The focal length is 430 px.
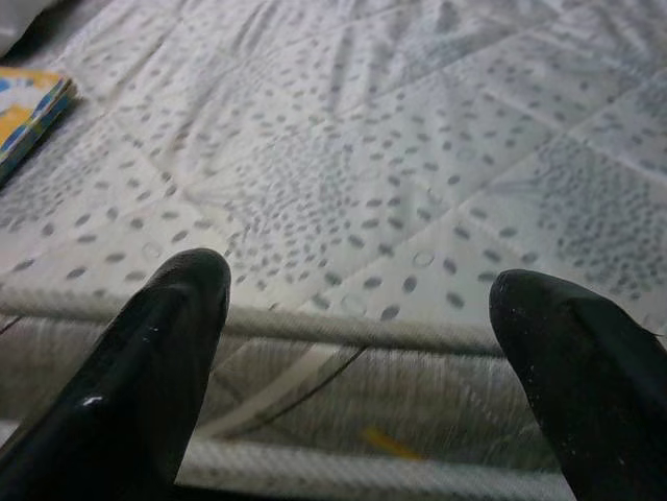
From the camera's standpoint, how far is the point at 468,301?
0.181m

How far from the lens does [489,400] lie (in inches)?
6.60

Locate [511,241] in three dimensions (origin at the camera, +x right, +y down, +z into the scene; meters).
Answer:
(0.084, -0.004, 0.201)

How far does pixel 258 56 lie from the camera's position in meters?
0.319

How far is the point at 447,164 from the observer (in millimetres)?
236

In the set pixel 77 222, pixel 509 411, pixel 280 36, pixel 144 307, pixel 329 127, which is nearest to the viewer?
pixel 144 307

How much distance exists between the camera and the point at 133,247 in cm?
20.1

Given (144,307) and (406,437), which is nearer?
(144,307)

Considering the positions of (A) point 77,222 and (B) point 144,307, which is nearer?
(B) point 144,307

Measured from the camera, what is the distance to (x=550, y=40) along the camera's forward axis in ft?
1.083

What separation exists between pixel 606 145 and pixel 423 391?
187mm

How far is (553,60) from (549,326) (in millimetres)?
304

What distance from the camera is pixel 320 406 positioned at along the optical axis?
0.175m

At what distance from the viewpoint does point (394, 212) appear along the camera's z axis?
213 millimetres

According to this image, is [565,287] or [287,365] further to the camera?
[287,365]

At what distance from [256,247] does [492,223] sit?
0.115 meters

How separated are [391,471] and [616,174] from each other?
7.67 inches

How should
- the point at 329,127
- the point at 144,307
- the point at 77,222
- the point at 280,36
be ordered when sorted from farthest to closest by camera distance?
the point at 280,36 > the point at 329,127 > the point at 77,222 > the point at 144,307

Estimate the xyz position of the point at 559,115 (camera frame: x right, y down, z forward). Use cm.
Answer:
(14.1, -8.6, 26.5)

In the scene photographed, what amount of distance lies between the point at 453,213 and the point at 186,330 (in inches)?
6.57

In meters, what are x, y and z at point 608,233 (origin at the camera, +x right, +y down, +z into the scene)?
(0.132, -0.009, 0.203)

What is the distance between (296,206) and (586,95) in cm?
21.3

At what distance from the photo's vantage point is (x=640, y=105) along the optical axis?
0.888 ft
